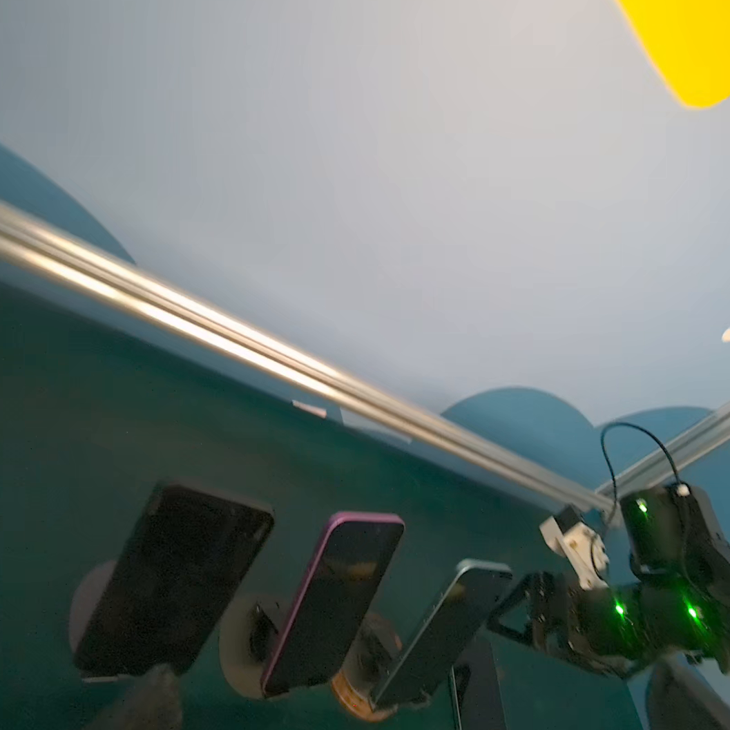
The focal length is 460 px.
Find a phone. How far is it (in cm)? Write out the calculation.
Pixel: (360, 539)
Edges: (292, 687), (371, 513)
Size in the image = √((371 − 292)² + (687 − 513)²) = 191 px
True size ≈ 14.2 cm
Distance from the camera = focal length × true size ÷ size in the image = 460 × 14.2 ÷ 191 = 34.2 cm
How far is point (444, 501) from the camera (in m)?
0.679
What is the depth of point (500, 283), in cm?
52.9
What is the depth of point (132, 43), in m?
0.339
